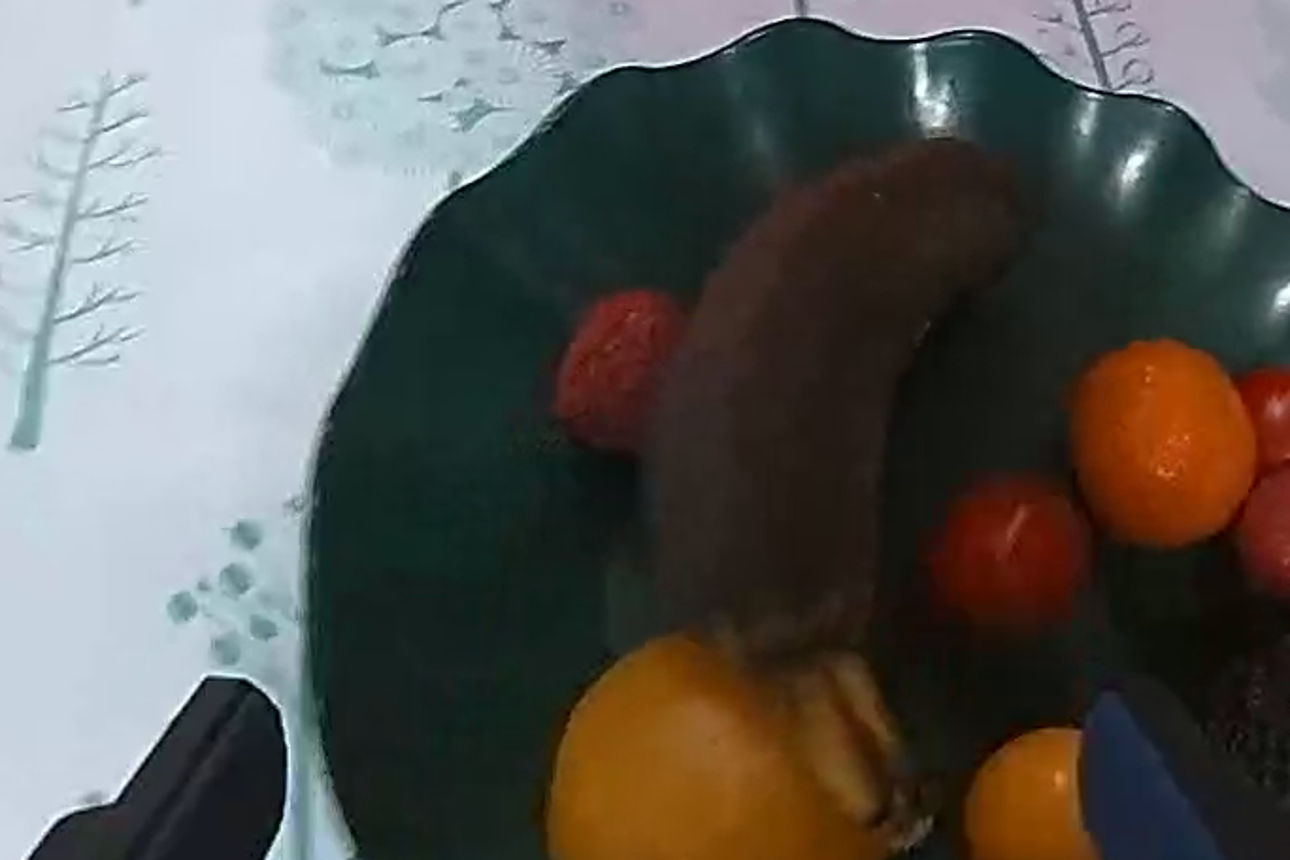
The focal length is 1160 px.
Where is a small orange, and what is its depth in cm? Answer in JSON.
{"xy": [1036, 821], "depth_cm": 16.7}
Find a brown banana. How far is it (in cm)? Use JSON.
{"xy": [810, 378], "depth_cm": 16.0}
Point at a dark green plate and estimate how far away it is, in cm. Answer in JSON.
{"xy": [447, 472], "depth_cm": 19.6}
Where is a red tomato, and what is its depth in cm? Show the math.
Position in the image: (1008, 551)
Endpoints: (928, 554), (1091, 554)
Span in the image = 1091 - 928 = 163 px
Real span ≈ 2.9 cm
Depth = focal length · real span / span in the image = 1160 · 2.9 / 163 = 20.6 cm
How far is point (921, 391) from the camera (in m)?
0.23
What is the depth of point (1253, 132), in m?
0.29
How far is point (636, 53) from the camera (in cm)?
26.6
